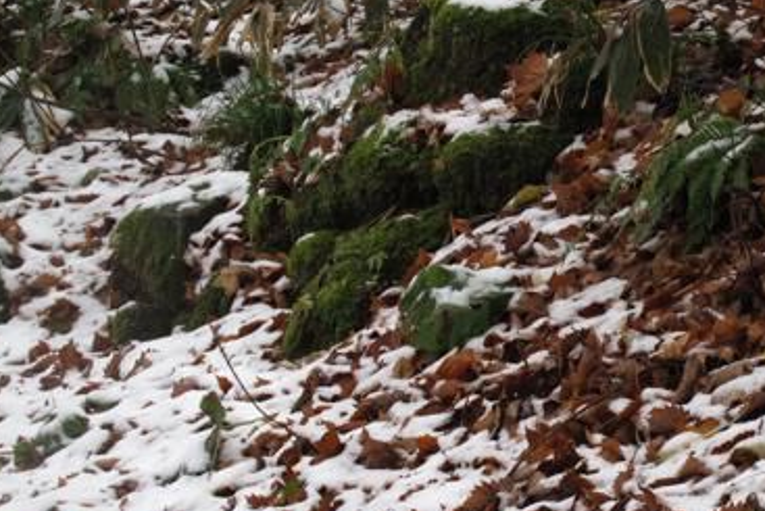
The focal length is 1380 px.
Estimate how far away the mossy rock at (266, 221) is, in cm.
661.3
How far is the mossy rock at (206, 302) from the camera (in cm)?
649.2
